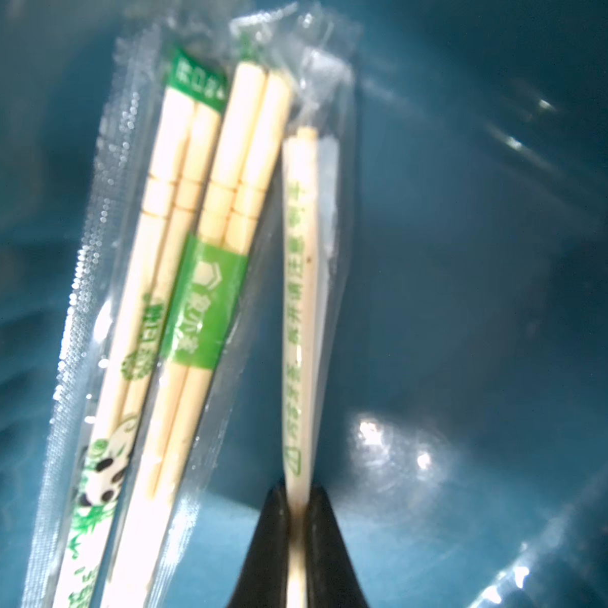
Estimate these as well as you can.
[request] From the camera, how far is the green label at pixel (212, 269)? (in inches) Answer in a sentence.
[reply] The depth of the green label at pixel (212, 269) is 2.7 in.
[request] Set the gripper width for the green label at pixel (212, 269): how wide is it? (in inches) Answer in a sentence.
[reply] The real-world width of the green label at pixel (212, 269) is close to 0.5 in.
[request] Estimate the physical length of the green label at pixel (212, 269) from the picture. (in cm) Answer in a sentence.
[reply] From one end to the other, the green label at pixel (212, 269) is roughly 2.6 cm.
